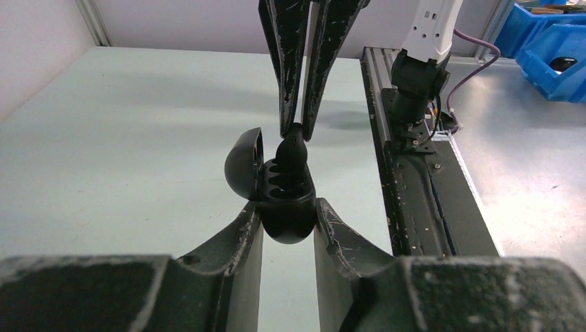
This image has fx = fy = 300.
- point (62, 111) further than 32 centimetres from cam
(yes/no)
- Yes
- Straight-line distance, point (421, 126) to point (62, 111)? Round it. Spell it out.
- Seventy-one centimetres
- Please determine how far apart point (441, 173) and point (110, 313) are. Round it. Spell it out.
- Fifty-three centimetres
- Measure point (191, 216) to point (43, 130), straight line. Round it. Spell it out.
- Thirty-seven centimetres
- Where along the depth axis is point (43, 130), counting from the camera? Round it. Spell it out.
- Fifty-five centimetres
